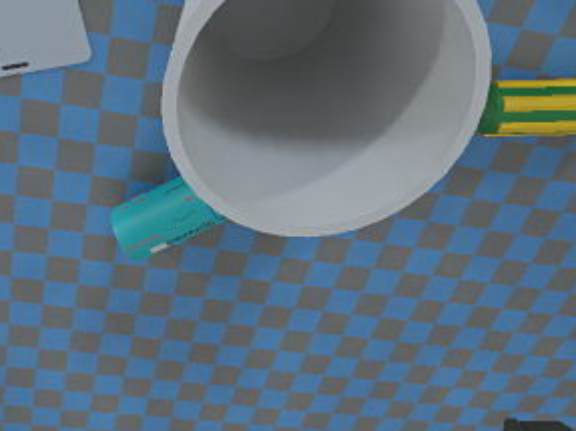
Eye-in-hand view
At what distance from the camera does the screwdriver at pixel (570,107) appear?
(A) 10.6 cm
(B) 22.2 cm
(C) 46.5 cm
B
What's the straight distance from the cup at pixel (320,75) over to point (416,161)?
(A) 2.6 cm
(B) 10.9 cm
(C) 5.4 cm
C
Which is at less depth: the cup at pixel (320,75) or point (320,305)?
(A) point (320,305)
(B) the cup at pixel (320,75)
B
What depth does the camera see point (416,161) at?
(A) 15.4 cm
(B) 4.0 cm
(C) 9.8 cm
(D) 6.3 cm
A
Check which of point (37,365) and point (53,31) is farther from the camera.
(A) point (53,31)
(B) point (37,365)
B
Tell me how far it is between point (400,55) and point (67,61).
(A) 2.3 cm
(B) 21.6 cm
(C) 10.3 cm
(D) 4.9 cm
C
